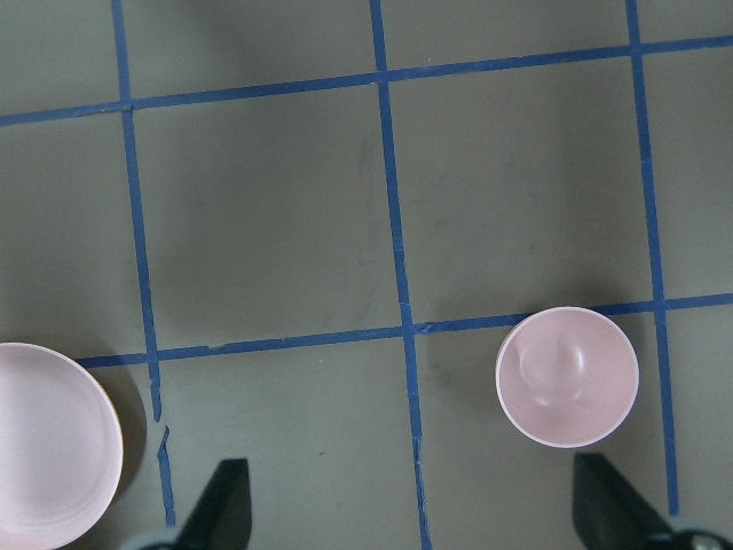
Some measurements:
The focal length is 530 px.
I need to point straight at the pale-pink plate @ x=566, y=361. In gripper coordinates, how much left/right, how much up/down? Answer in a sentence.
To center the pale-pink plate @ x=566, y=361 on the tool axis, the gripper moves 16.8 centimeters right and 5.5 centimeters down.

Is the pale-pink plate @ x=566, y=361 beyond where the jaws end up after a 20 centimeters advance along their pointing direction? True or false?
true

